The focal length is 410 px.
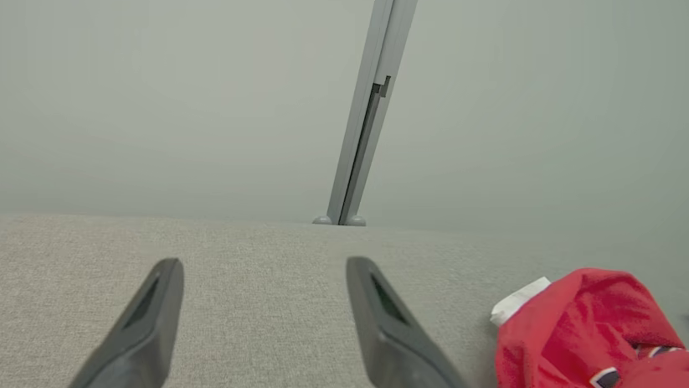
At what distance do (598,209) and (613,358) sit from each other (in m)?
0.779

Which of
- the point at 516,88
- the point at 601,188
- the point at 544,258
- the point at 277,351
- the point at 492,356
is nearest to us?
the point at 277,351

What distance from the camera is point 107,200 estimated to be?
24.98 inches

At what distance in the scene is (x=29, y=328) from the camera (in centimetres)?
23.4

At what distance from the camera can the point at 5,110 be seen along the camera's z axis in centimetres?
53.0

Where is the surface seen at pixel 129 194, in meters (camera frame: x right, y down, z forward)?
(-0.355, 0.001, 0.643)

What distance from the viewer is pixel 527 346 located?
0.247m

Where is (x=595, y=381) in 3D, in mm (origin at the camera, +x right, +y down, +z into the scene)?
(146, 110, 260)

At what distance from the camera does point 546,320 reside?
26.5cm

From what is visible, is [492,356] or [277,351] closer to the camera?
[277,351]

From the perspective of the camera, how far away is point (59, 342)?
0.230 m

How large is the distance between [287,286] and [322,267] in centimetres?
4.9

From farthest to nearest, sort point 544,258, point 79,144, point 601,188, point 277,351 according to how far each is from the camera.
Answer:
point 601,188 → point 79,144 → point 544,258 → point 277,351

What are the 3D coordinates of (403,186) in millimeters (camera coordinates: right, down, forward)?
(110, -12, 821)

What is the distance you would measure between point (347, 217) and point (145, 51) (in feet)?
1.496

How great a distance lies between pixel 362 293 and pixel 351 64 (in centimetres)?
62.9

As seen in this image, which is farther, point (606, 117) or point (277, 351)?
point (606, 117)

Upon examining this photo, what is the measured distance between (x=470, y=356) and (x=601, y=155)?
755 millimetres

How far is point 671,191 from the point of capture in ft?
3.299

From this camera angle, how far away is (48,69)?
530 millimetres

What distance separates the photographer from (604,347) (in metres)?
0.297

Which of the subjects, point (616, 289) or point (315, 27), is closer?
point (616, 289)

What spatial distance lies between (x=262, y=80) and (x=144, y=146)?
213 mm
